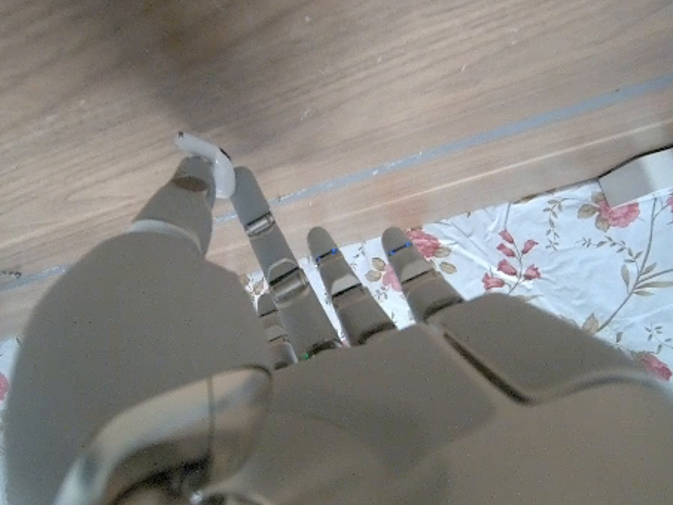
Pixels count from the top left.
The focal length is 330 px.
- depth order the surface at (3, 359) vs the surface at (40, 262) - farther: surface at (3, 359)
- the surface at (463, 37) z-depth (centimeters): 16.3
- distance from camera to the surface at (526, 236) (centimeters): 53.7
- depth at the surface at (483, 271) (centimeters): 52.7
